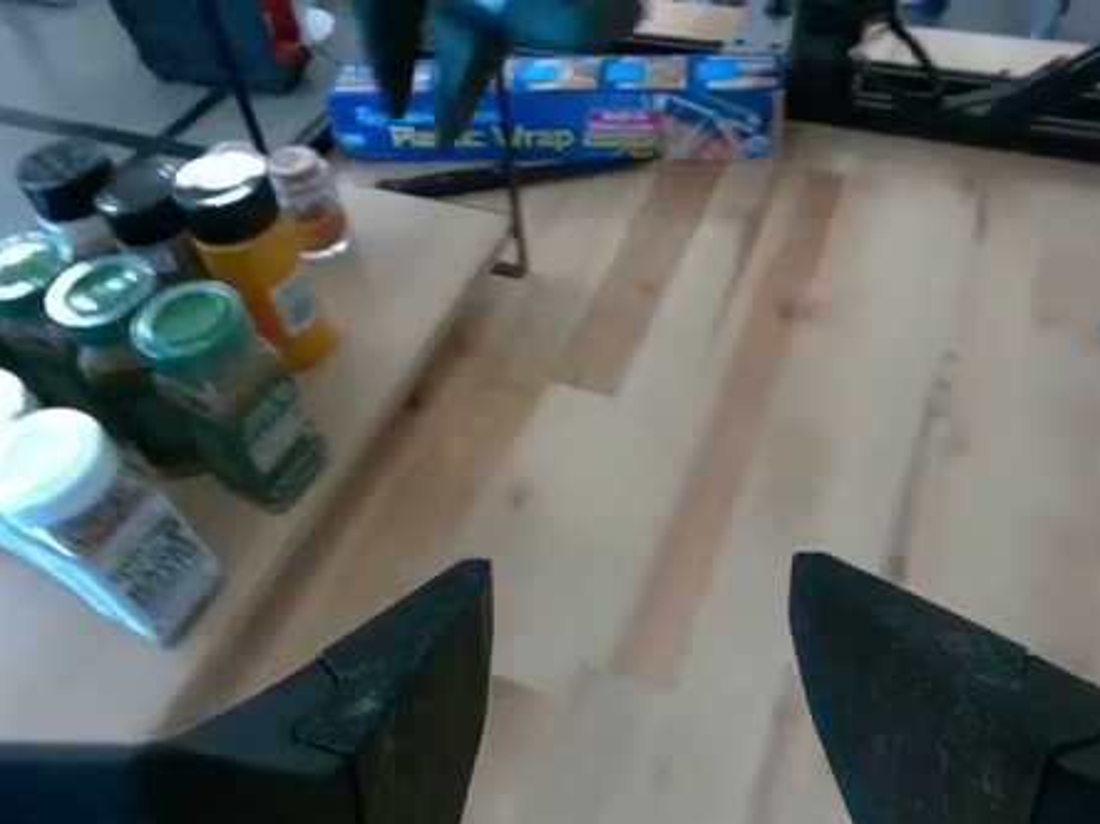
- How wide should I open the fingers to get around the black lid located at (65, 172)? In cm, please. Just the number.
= 4
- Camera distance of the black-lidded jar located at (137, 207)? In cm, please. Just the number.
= 38
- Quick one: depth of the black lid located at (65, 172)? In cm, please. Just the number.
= 39
